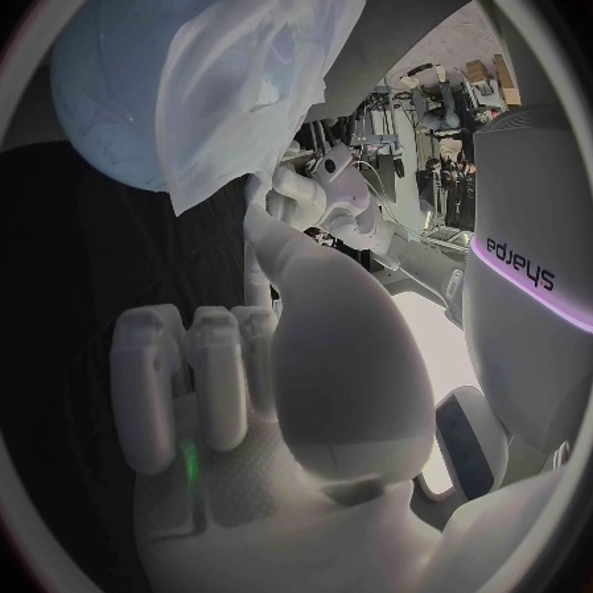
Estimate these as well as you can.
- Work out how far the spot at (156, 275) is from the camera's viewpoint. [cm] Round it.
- 64cm.
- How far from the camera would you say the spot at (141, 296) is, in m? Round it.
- 0.54m.
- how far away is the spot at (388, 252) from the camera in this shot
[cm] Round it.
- 46cm.
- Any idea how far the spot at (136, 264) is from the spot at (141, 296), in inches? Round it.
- 4in.
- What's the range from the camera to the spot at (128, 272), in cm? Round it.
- 47cm.
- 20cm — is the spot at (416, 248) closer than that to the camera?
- No.
